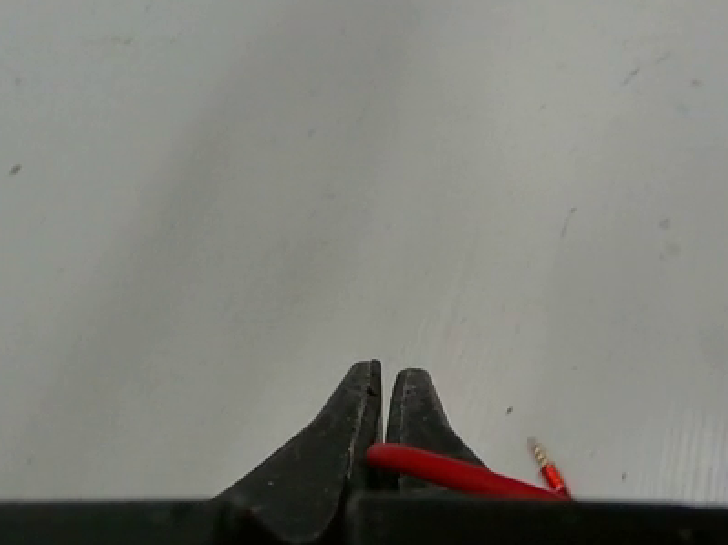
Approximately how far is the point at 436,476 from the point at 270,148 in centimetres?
36.2

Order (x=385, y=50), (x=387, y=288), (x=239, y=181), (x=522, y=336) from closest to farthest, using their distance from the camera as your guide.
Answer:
(x=522, y=336) → (x=387, y=288) → (x=239, y=181) → (x=385, y=50)

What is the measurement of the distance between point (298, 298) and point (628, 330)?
16.8cm

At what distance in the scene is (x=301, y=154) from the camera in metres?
0.423

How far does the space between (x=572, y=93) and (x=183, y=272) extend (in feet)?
0.800

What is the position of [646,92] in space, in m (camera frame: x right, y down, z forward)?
(0.165, -0.105, 0.409)

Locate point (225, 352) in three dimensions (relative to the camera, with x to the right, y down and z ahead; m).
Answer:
(-0.070, 0.041, 0.369)

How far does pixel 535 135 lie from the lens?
0.406 metres

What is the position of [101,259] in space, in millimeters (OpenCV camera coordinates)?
(-144, -7, 408)

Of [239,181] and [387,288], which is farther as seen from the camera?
[239,181]

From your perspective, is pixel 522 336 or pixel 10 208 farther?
pixel 10 208

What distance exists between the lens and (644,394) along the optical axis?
326 mm

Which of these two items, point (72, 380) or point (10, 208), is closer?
point (72, 380)

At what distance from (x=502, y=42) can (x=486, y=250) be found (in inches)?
5.85

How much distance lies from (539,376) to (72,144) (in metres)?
0.312

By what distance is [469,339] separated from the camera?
35.3 centimetres

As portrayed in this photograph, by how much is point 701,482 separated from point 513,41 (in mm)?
280

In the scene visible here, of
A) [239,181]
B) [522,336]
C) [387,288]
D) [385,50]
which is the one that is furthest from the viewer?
[385,50]

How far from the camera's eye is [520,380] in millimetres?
339

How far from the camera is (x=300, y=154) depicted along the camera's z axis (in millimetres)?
423

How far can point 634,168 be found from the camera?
15.19 inches

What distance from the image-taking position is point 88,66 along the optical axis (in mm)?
483

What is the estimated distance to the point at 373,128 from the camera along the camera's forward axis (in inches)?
16.74
